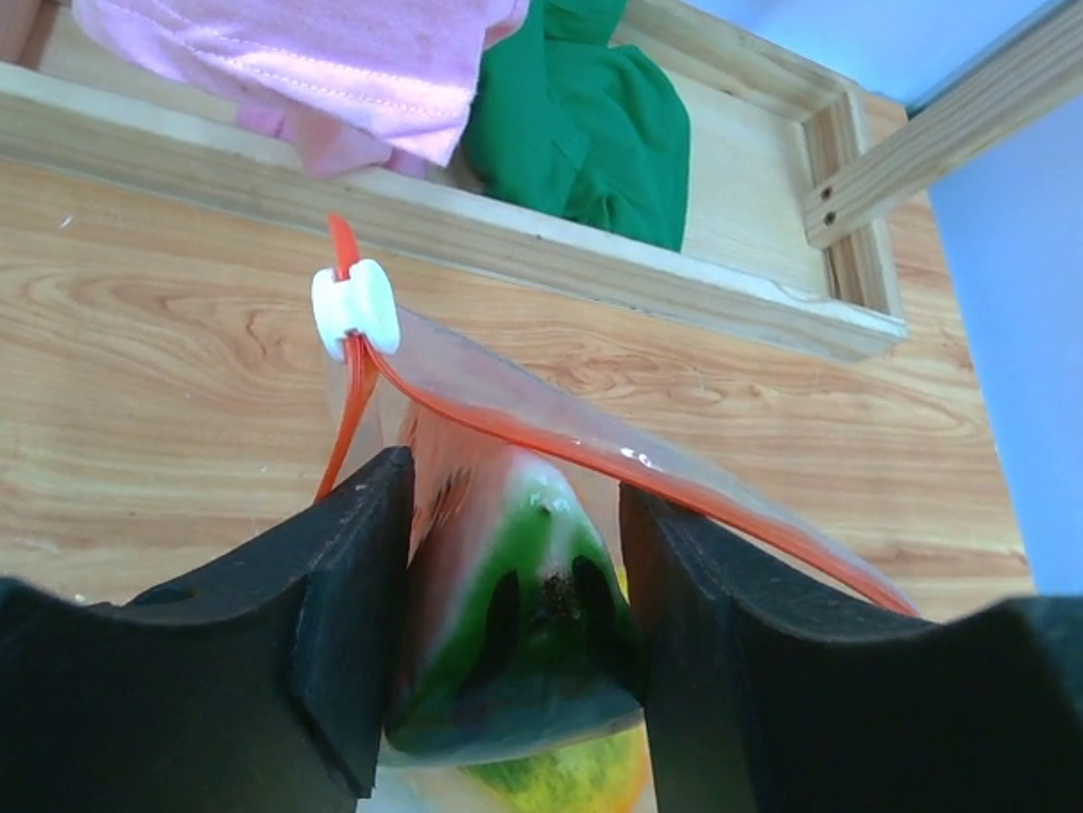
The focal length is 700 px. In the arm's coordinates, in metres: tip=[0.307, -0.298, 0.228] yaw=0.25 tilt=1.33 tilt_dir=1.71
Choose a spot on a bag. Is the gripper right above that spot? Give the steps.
Bag: pixel (520, 665)
Spot straight below the gripper: (517, 476)
Offset right in the image ≈ -0.006 m
Offset up in the image ≈ -0.039 m
Image right, in the arm's axes = (cos(yaw), sin(yaw)) = (cos(0.25), sin(0.25)) = (0.969, 0.247)
Image up, in the arm's axes = (-sin(yaw), cos(yaw)) = (-0.247, 0.969)
Move = offset right × image right + offset up × image up = -0.006 × (0.969, 0.247) + (-0.039) × (-0.247, 0.969) = (0.004, -0.039) m
New position = tip + move = (0.307, -0.298) + (0.004, -0.039) = (0.311, -0.337) m
Length of the move = √(0.004² + (-0.039)²) = 0.039 m
Lined up (within 0.02 m)? 0.039 ≥ 0.02, so no
